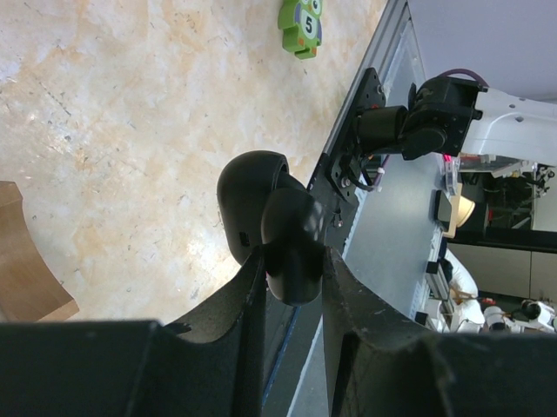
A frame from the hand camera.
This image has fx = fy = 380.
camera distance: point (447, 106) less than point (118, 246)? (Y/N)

N.

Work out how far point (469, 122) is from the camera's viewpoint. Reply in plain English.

Approximately 0.395 metres.

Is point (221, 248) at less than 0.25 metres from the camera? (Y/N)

N.

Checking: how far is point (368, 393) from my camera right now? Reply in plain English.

That's 0.058 metres.

